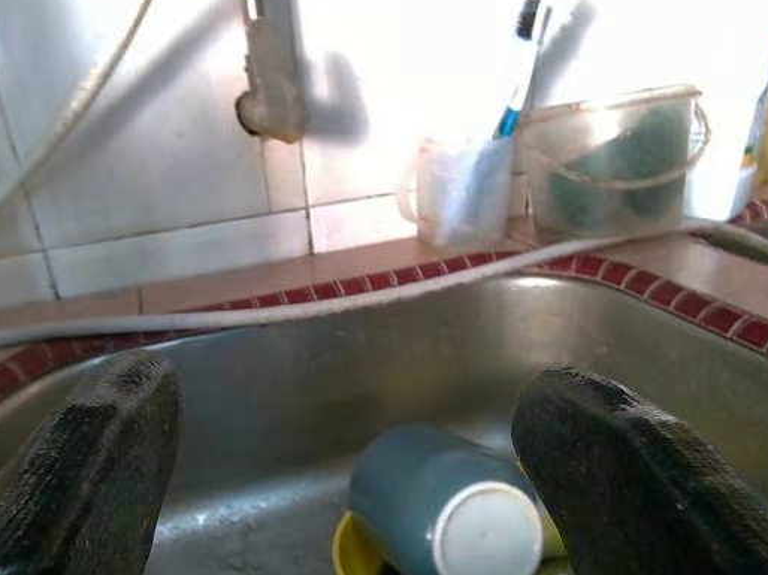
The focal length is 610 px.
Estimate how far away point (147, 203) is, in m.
0.408
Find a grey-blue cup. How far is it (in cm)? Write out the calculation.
Pixel: (446, 508)
Edges: (395, 566), (501, 459)
Apparent span = √((501 − 395)² + (566 − 459)²) = 151 px
Physical span ≈ 7.2 cm
Depth = focal length × physical span / apparent span = 610 × 7.2 / 151 = 29.1 cm
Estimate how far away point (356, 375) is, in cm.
40.4
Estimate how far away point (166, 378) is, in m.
0.094
